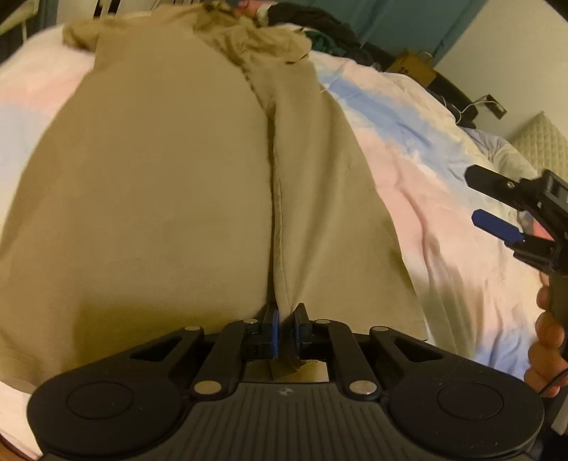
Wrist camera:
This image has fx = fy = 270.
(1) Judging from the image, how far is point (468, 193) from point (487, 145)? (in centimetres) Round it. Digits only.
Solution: 74
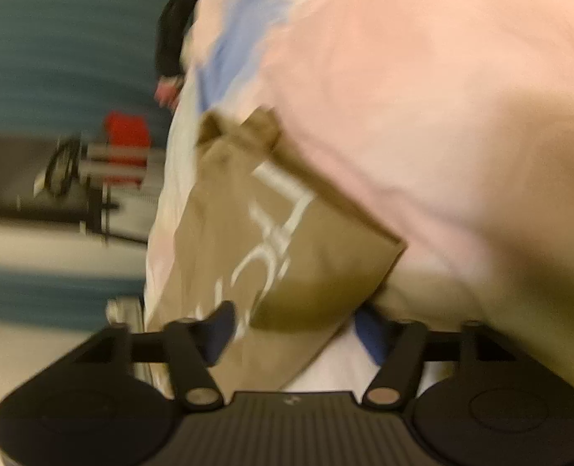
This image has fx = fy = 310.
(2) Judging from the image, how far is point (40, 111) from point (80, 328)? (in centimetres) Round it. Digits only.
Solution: 147
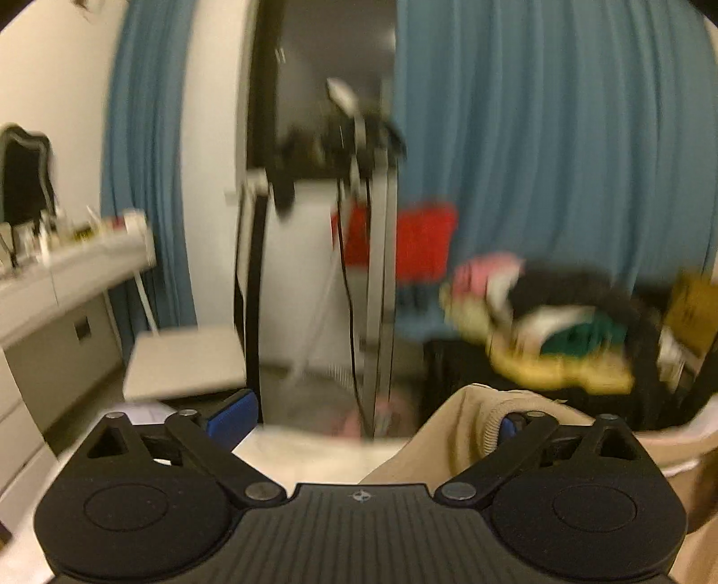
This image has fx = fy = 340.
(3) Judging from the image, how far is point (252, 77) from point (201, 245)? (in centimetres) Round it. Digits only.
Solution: 78
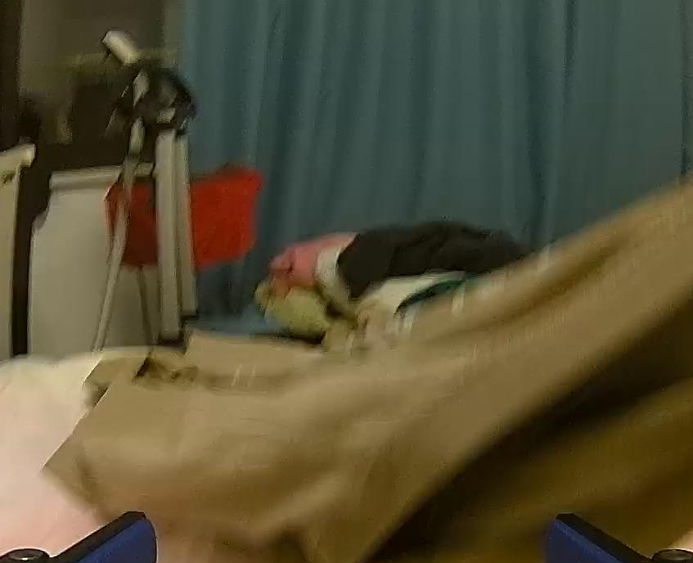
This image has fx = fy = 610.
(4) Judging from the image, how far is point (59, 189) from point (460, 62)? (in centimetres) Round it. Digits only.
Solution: 120
